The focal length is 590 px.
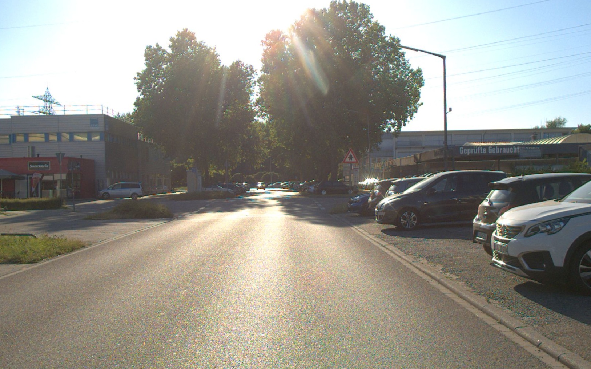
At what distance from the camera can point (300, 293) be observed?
844 cm

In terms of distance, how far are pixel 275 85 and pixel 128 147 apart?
21.5m

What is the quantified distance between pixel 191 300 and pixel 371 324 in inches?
102

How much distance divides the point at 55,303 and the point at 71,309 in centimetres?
71

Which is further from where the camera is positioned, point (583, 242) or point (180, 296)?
point (180, 296)

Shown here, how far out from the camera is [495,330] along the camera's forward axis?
6359 mm

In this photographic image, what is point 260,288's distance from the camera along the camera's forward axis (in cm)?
880

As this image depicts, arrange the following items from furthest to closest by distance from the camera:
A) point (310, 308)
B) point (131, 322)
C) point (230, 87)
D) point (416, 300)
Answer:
point (230, 87) → point (416, 300) → point (310, 308) → point (131, 322)

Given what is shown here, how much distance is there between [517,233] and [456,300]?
1.20m

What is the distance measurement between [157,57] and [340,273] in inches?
2490

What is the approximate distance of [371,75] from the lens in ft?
212

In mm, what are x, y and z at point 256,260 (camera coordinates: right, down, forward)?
(-784, 1470, 11866)

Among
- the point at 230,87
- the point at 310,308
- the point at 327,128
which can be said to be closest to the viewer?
the point at 310,308

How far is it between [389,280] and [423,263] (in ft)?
6.43

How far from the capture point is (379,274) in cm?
1018

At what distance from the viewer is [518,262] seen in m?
7.82

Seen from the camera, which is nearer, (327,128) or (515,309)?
(515,309)

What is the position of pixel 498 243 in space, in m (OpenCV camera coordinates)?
(2.88, 0.80, 8.29)

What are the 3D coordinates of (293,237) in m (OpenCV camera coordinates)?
(-0.05, 1.43, 16.73)

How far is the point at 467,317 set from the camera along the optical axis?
6894mm

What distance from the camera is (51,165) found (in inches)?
2179

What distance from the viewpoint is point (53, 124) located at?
208 ft
